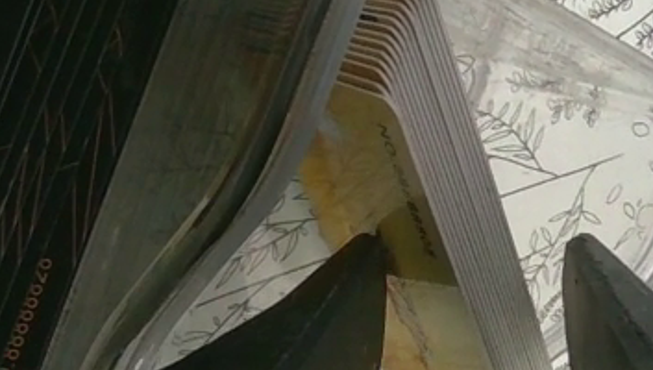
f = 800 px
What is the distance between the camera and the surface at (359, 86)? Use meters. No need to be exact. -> roughly 0.11 meters
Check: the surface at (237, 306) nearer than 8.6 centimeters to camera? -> no
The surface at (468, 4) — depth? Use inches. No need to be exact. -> roughly 7 inches
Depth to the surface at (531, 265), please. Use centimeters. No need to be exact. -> roughly 21 centimeters
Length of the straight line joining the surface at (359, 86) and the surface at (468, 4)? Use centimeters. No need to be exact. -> roughly 8 centimeters
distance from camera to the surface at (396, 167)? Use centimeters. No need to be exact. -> roughly 12 centimeters
